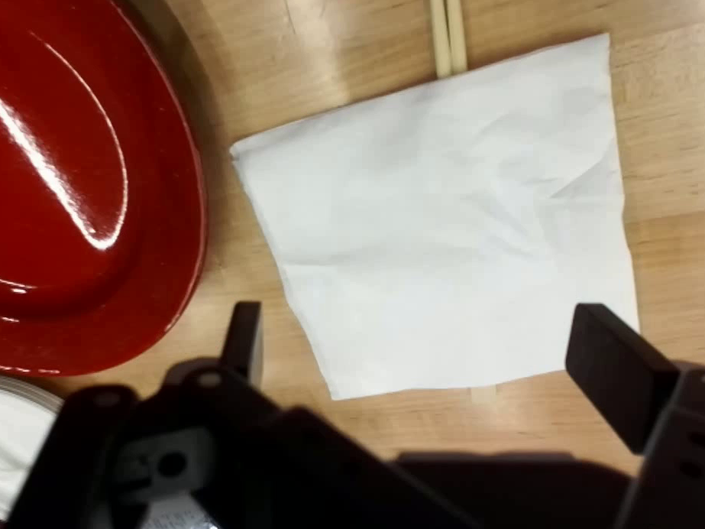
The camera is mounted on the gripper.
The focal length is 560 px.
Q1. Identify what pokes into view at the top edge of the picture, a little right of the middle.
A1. It is a pair of thin, pale sticks that look like wooden chopsticks.

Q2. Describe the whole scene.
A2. A white cloth or napkin lies spread out on a light wooden surface, with two thin pale sticks showing past its top edge. A glossy red dish sits to the left, and part of a white item with a silvery rim shows at the lower left. Black gripper fingers reach in from the bottom.

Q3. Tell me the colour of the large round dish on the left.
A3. Deep glossy red.

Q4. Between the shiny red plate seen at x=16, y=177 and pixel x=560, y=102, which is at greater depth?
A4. shiny red plate seen at x=16, y=177

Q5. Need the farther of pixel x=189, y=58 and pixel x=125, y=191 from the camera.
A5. pixel x=125, y=191

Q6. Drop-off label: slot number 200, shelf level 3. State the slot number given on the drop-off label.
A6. The slot number is 200.

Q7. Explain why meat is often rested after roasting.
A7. Resting lets the juices settle back through the meat, so fewer run out when it is cut.

